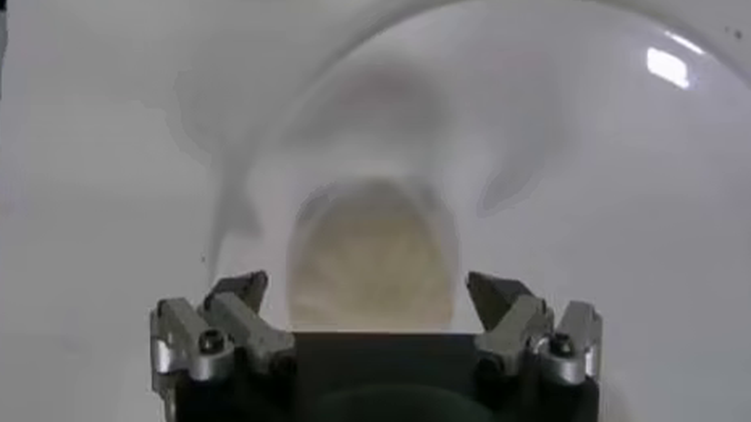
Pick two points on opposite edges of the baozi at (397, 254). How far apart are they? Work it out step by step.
Actual size ≈ 8.8 cm
Edges: (289, 254), (457, 254)
Size in pixels = 457 - 289 = 168 px
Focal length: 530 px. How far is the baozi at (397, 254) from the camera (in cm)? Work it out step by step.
Distance = focal length * actual size / size in pixels = 530 * 8.8 / 168 = 27.8 cm
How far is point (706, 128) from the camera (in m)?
0.27
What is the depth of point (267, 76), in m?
0.29
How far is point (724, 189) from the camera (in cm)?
27.6
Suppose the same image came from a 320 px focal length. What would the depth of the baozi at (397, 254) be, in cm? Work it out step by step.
Distance = focal length * actual size / size in pixels = 320 * 8.8 / 168 = 16.8 cm
